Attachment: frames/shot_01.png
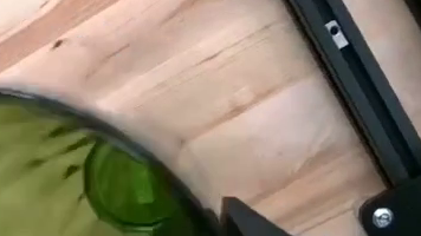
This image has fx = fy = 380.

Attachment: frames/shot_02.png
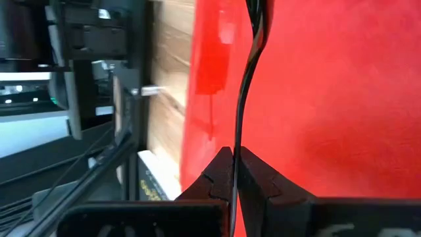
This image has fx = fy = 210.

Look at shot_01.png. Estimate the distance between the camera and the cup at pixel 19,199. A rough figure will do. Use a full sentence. The photo places the cup at pixel 19,199 at a depth of 9 inches.
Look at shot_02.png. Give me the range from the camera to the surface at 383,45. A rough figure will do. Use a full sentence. The photo places the surface at 383,45 at a depth of 3 inches.
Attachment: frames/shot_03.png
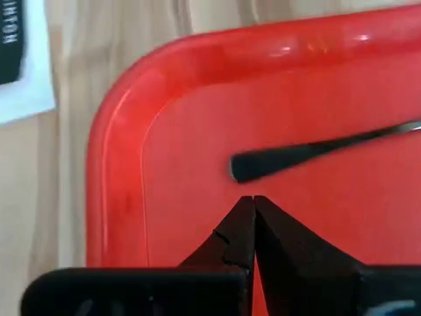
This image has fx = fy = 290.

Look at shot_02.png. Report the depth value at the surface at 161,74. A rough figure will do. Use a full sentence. Measured from the camera, the surface at 161,74 is 10 inches away.
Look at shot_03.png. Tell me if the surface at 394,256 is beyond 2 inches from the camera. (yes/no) yes
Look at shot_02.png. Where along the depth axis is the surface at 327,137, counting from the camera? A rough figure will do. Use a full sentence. The depth of the surface at 327,137 is 4 inches.
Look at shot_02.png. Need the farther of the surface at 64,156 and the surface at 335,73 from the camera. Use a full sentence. Of the two, the surface at 64,156 and the surface at 335,73, the farther is the surface at 64,156.
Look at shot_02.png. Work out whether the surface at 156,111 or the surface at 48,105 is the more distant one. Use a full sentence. For the surface at 156,111 versus the surface at 48,105, the deeper object is the surface at 48,105.
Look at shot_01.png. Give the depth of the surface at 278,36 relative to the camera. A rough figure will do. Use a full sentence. The camera's distance to the surface at 278,36 comes out to 9 inches.
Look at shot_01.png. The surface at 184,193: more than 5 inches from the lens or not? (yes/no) yes
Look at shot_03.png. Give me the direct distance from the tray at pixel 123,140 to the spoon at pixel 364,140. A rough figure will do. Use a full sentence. Between the tray at pixel 123,140 and the spoon at pixel 364,140, the distance is 5 inches.
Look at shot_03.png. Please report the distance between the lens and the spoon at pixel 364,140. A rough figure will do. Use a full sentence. The depth of the spoon at pixel 364,140 is 6 inches.
